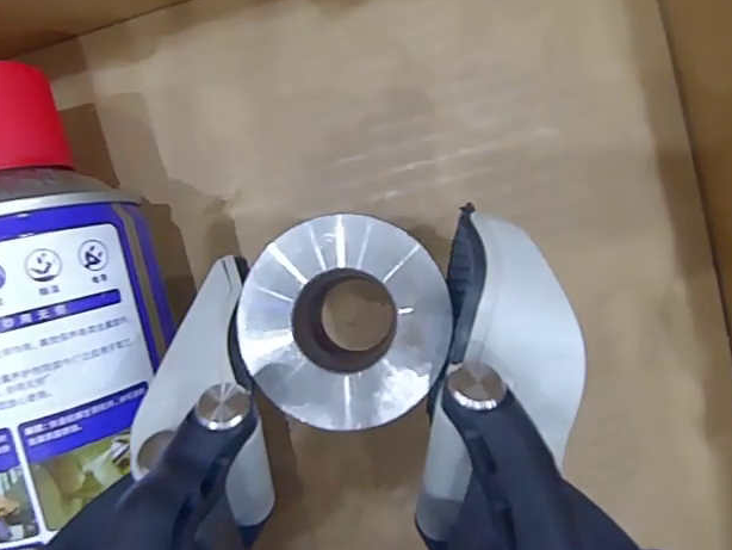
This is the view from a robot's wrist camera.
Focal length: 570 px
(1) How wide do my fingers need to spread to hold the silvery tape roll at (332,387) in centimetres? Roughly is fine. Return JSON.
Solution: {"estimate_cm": 4}
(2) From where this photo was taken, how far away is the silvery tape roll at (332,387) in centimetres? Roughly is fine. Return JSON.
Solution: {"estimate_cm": 11}
